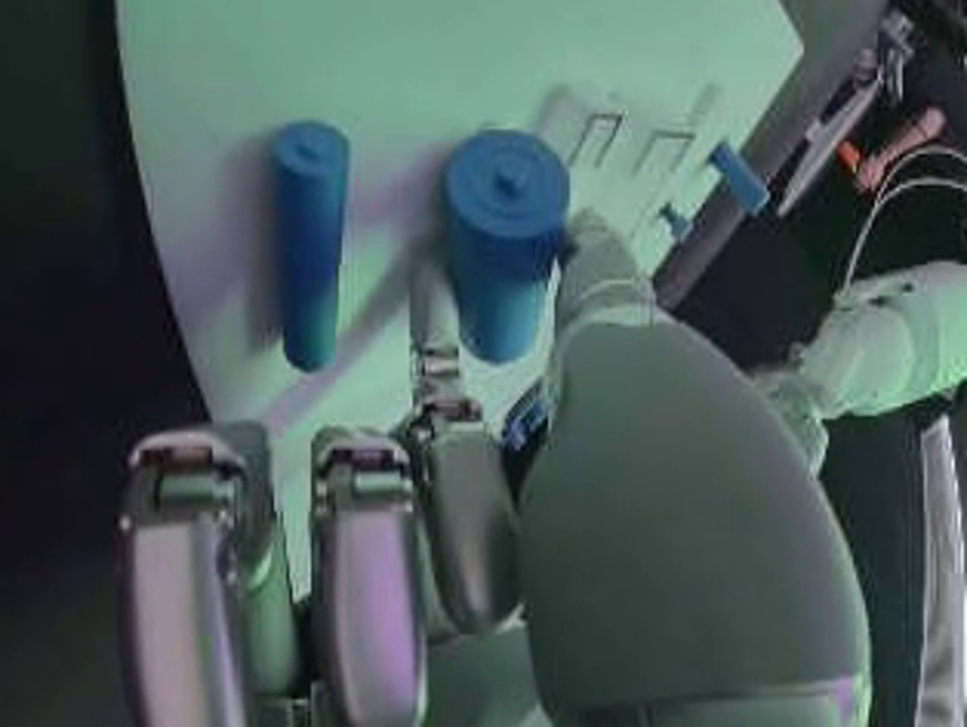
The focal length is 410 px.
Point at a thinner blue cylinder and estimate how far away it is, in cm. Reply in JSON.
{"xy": [309, 158], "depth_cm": 6.5}
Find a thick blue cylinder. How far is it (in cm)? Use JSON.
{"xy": [503, 189], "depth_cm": 10.7}
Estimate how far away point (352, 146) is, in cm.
8.3
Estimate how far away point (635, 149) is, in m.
0.139
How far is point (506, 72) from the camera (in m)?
0.099
